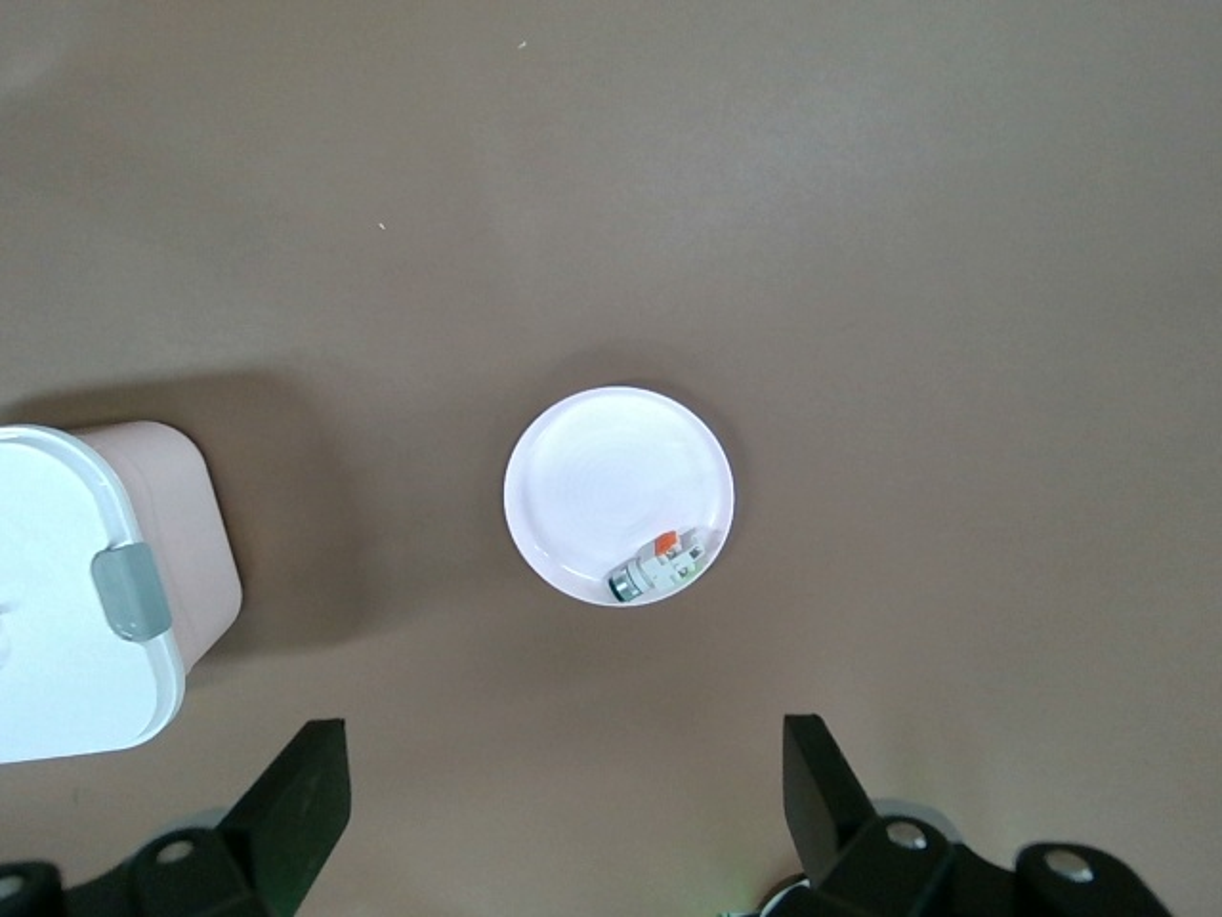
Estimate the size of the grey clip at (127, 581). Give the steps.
Real span: about 6.5 cm
Edges: (116, 547), (147, 640)
Span in the image = sqrt((147 - 116)^2 + (640 - 547)^2) = 98 px
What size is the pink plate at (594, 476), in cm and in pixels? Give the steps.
Real span: about 18.4 cm
Edges: (505, 496), (734, 496)
Span in the image = 734 - 505 = 229 px
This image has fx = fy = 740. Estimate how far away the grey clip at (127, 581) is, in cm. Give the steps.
Depth = focal length * real span / span in the image = 740 * 6.5 / 98 = 49.1 cm
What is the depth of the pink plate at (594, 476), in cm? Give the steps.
Depth = focal length * real span / span in the image = 740 * 18.4 / 229 = 59.5 cm
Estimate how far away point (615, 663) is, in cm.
65.2
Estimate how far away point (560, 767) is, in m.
0.68
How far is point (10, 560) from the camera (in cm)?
48.5
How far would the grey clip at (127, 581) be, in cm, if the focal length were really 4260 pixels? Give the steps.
Depth = focal length * real span / span in the image = 4260 * 6.5 / 98 = 282.6 cm
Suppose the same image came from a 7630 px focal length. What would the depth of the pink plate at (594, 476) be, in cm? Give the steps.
Depth = focal length * real span / span in the image = 7630 * 18.4 / 229 = 613.1 cm
